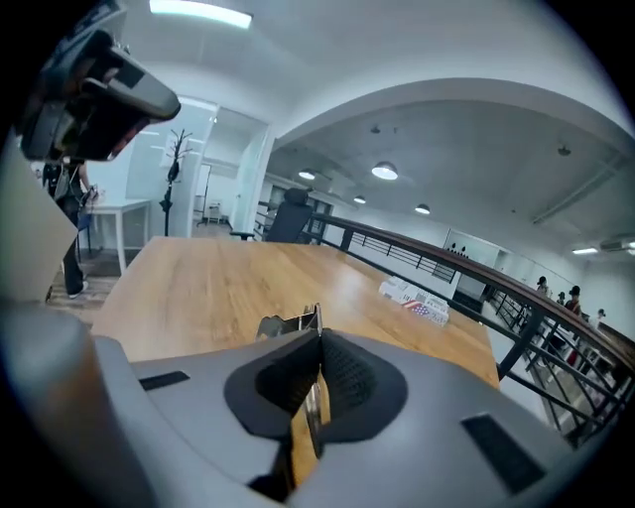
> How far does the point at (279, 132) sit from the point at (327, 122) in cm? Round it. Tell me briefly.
139 centimeters
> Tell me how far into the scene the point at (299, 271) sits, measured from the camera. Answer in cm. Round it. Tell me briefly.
Roughly 55 centimeters.
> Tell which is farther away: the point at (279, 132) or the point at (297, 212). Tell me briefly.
The point at (279, 132).
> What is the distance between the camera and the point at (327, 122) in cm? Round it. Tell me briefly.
172 centimeters or so.
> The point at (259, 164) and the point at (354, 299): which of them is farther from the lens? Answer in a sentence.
The point at (259, 164) is farther.
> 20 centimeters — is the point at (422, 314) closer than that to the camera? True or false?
false
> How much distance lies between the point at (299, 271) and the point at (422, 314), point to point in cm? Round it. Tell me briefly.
Somewhere around 45 centimeters.
